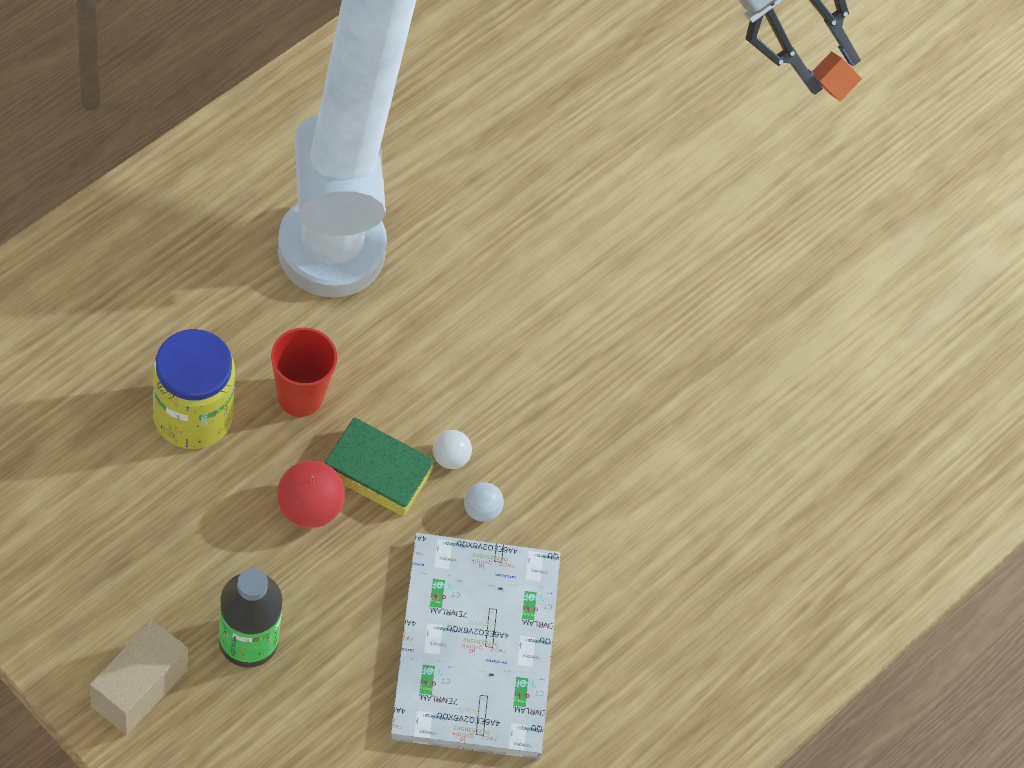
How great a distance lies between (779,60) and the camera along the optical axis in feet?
9.06

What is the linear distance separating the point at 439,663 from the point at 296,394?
331mm

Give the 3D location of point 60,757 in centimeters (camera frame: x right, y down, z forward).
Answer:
(-57.5, 47.6, 339.1)

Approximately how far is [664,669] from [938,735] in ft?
2.72

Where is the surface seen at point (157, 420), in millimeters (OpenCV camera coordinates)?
(-383, 39, 2875)

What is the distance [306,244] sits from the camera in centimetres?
297.8

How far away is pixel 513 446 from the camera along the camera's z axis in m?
2.94

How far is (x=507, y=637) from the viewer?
110.82 inches

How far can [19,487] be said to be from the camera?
2.85m

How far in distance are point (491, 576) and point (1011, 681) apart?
1.04 meters

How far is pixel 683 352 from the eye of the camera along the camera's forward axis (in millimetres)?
3023

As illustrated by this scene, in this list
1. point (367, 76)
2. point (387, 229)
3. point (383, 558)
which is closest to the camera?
point (367, 76)

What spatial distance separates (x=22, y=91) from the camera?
384.9 centimetres

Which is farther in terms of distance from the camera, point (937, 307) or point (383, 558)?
point (937, 307)

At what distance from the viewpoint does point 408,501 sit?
286.5 centimetres

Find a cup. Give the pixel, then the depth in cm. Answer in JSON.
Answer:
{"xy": [302, 369], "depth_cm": 293.5}

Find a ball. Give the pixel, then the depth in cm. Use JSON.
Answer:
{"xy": [483, 502], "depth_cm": 286.1}

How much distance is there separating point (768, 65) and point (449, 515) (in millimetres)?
728

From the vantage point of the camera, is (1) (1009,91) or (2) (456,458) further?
(1) (1009,91)
